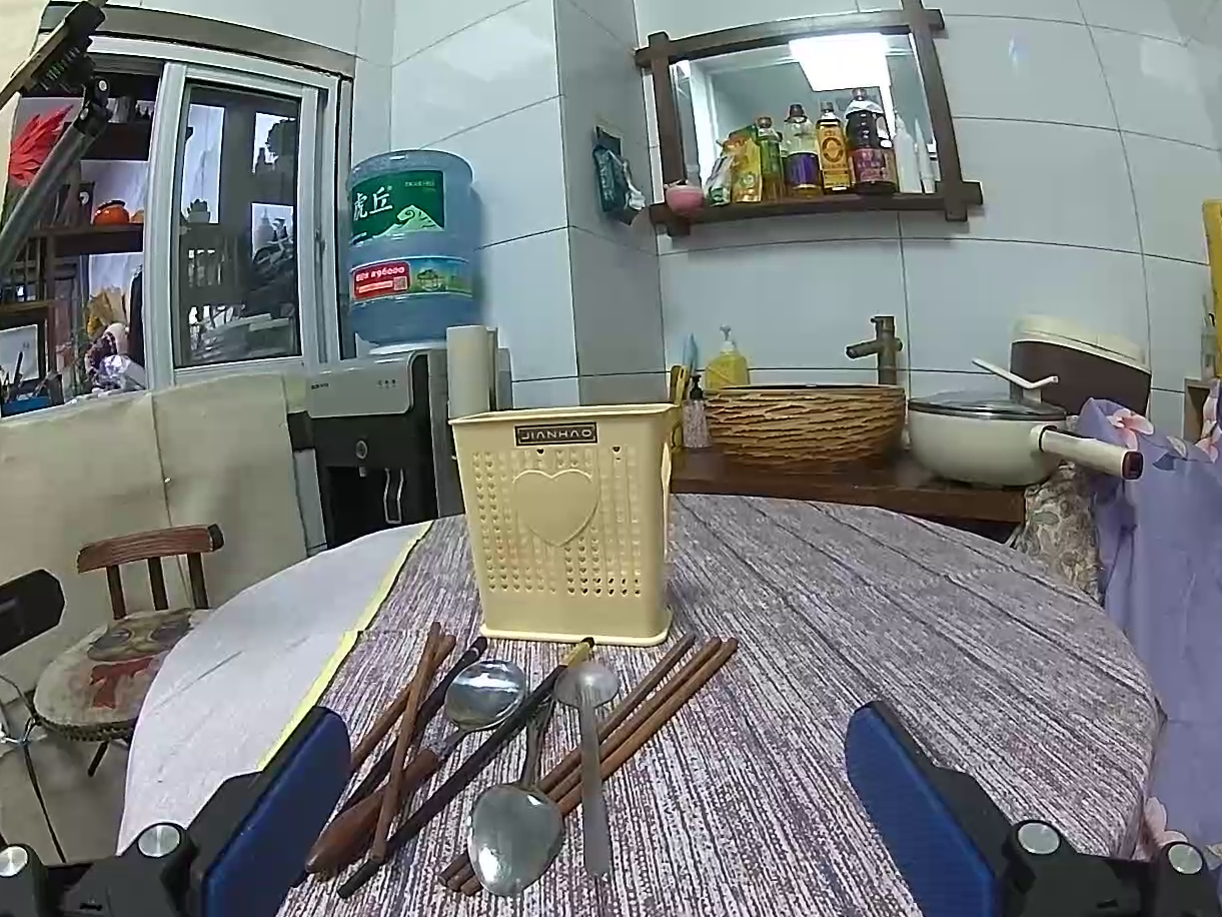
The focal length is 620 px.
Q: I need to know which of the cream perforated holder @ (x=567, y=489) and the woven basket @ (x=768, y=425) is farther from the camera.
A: the woven basket
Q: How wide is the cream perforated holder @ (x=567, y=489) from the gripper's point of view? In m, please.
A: 0.134 metres
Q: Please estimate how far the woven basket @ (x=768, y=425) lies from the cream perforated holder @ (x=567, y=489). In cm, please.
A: 67.6 centimetres
